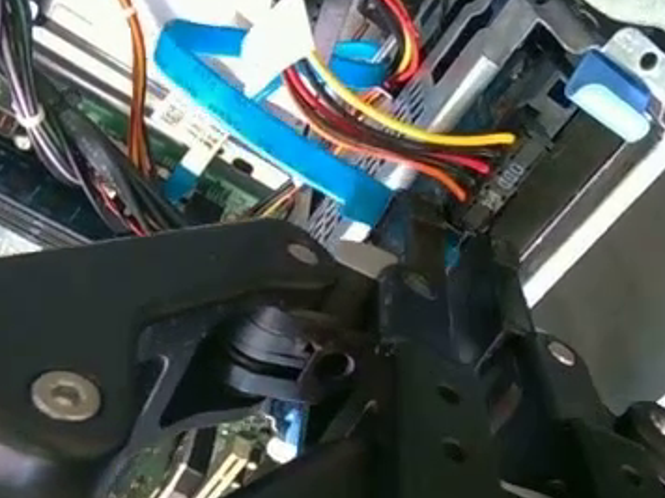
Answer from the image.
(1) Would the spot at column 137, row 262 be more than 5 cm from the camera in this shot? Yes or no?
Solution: Yes.
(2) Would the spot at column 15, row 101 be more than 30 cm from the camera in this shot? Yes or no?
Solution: No.
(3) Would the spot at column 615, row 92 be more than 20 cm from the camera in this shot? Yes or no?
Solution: No.
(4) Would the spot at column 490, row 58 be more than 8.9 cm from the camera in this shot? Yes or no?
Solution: Yes.
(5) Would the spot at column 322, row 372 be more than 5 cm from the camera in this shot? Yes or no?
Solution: Yes.
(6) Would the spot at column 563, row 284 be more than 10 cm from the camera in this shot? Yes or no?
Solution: Yes.
